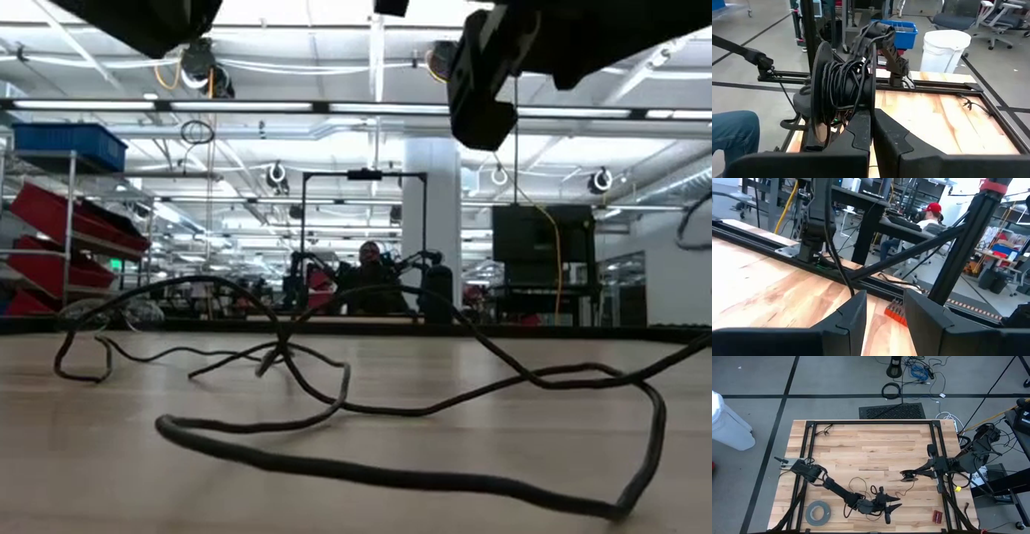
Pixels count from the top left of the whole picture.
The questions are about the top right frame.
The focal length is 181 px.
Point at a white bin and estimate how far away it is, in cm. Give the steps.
Location: (945, 47)
Endpoints: (922, 48), (961, 53)
Size in pixels = sqrt((961 - 922)^2 + (53 - 48)^2) = 39 px
Real size ≈ 39.2 cm
Distance = focal length * real size / size in pixels = 181 * 39.2 / 39 = 181.9 cm
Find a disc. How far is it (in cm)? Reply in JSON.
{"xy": [819, 86], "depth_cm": 12.3}
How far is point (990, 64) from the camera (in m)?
2.612
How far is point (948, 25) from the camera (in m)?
2.505
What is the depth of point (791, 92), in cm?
199.3
